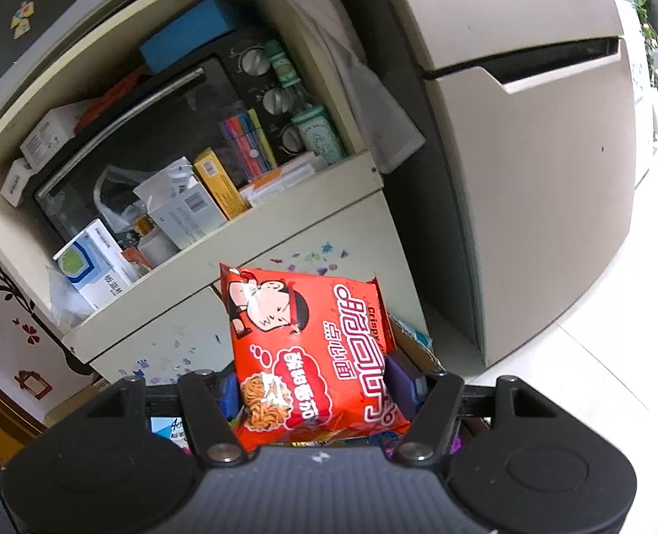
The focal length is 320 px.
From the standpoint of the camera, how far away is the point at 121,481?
0.039m

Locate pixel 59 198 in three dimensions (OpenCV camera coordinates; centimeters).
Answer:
(-40.7, -10.9, 35.9)

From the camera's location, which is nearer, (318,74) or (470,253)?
(318,74)

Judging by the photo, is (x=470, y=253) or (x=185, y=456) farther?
(x=470, y=253)

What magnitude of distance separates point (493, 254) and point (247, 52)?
44.0cm

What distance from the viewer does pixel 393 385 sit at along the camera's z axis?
0.379ft

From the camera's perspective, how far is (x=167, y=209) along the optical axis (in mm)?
342

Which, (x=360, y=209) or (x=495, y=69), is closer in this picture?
(x=495, y=69)

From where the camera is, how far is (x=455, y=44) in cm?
26.3

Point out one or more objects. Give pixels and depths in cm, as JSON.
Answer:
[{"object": "beige fridge", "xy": [533, 171], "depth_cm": 36.6}, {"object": "red noodle packet", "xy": [311, 354], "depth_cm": 11.4}]

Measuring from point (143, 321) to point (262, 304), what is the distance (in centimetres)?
37.6

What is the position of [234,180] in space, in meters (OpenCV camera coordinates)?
(-0.132, -0.122, 0.432)

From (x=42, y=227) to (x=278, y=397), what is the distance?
541 mm

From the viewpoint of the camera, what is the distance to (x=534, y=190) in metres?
0.383

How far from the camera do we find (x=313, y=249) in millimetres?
438

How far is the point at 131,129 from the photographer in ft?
1.238

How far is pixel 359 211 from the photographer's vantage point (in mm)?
434

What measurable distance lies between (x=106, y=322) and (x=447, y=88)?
1.717 feet
